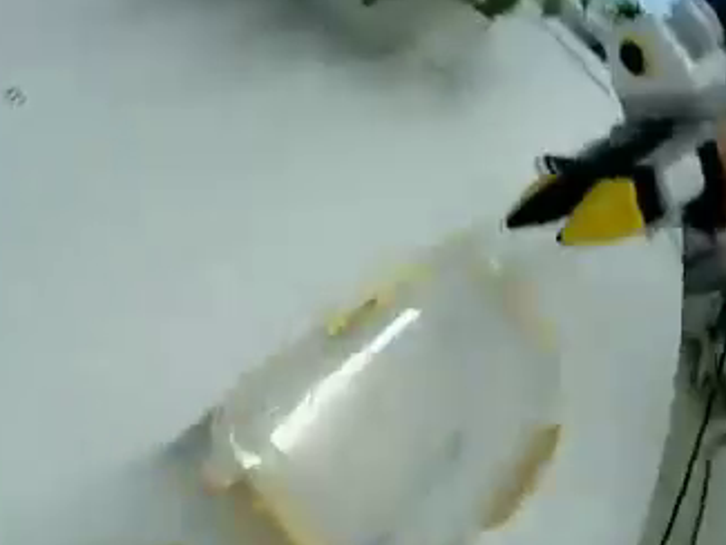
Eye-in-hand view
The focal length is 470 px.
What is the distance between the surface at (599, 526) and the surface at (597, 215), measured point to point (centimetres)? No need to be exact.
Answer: ~29 cm
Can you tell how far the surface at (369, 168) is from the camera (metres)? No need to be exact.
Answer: ~0.39 m
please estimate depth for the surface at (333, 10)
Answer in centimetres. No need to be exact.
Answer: ~52 cm
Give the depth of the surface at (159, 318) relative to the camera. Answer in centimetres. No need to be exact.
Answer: ~23 cm
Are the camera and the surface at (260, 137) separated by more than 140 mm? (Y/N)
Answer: Y
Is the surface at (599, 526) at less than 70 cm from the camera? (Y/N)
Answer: Y
